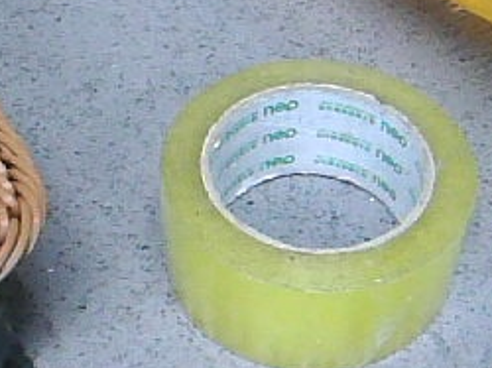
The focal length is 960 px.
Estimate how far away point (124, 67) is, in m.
0.432
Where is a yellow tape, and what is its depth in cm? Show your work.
Location: (290, 307)
Edges: (164, 215), (469, 215)
Size in pixels = 469 - 164 = 305 px
Physical size ~ 10.2 cm
Distance from the camera = focal length * physical size / size in pixels = 960 * 10.2 / 305 = 32.1 cm
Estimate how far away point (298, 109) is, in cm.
36.9
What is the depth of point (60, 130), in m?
0.402
